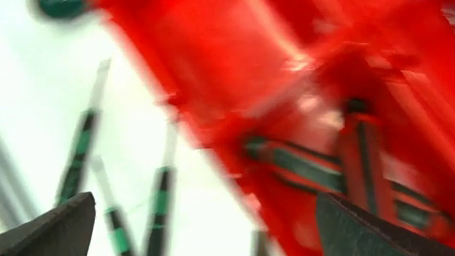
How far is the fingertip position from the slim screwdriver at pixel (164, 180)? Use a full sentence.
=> From the fingertips, the distance to the slim screwdriver at pixel (164, 180) comes to 0.172 m.
